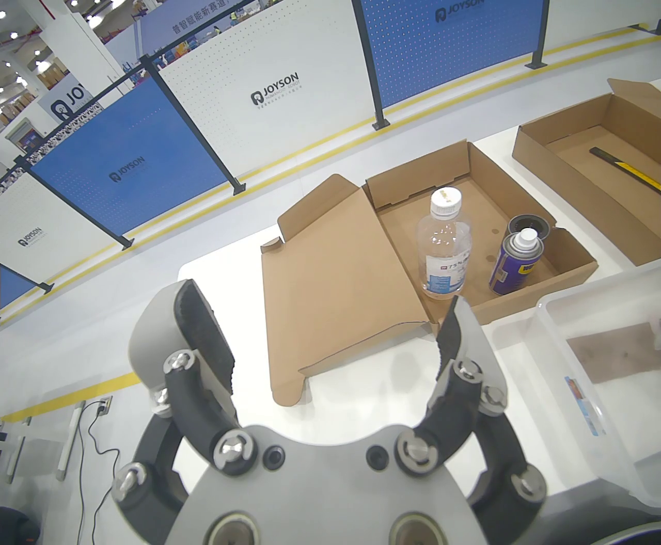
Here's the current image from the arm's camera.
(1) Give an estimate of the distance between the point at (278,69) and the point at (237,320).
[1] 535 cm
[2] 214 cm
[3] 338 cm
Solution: [2] 214 cm
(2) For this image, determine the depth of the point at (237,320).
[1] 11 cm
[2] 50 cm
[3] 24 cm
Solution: [2] 50 cm
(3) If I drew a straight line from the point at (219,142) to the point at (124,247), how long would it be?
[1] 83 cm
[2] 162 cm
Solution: [2] 162 cm
